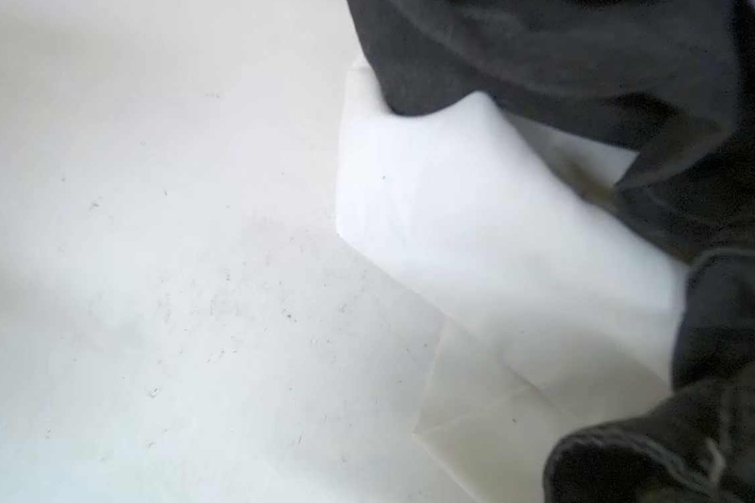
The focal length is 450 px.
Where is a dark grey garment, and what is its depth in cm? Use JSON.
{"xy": [580, 22], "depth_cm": 9.2}
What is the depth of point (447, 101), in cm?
14.1
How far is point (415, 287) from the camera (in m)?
0.197
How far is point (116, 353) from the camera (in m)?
0.212
